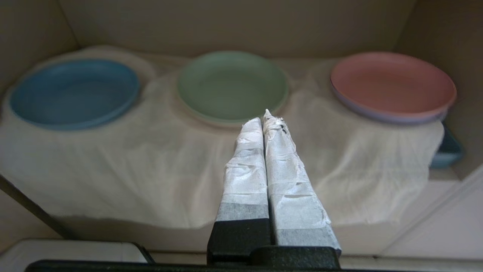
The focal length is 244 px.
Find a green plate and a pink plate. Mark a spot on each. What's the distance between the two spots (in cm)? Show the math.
Green plate: at (231, 85), depth ≈ 45.7 cm
Pink plate: at (392, 85), depth ≈ 44.9 cm
Offset in the image plane ≈ 29.8 cm
Depth offset = 45.7 − 44.9 = 0.8 cm
Distance = √(offset in the image plane² + depth offset²) = √(29.8² + 0.8²) = 29.8 cm
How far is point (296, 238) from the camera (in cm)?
6.9
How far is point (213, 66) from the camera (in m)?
0.484
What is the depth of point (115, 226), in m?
0.512
